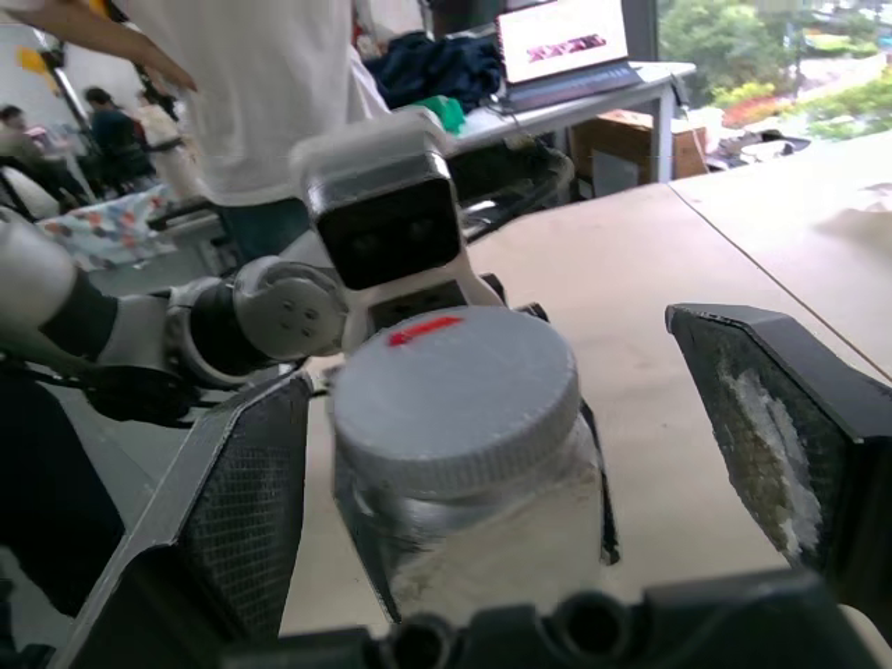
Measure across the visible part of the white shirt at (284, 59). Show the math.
Physical size ≈ 32.1 cm
Edges: (187, 106), (350, 28)
Size in the image = √((350 - 187)² + (106 - 28)²) = 181 px
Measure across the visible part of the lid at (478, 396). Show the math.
Physical size ≈ 4.1 cm
Edges: (334, 432), (576, 372)
Size in the image = √((576 - 334)² + (432 - 372)²) = 249 px
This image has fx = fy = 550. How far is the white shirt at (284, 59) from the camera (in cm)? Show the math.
Depth = focal length × physical size / size in the image = 550 × 32.1 / 181 = 97.5 cm
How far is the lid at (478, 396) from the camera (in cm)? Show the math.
Depth = focal length × physical size / size in the image = 550 × 4.1 / 249 = 9.1 cm
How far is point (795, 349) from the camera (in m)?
0.071
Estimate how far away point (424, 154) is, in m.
0.147
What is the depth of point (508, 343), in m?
0.100
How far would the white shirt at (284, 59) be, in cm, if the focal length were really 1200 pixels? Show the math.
Depth = focal length × physical size / size in the image = 1200 × 32.1 / 181 = 212.8 cm
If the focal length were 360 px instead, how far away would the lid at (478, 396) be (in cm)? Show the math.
Depth = focal length × physical size / size in the image = 360 × 4.1 / 249 = 5.9 cm
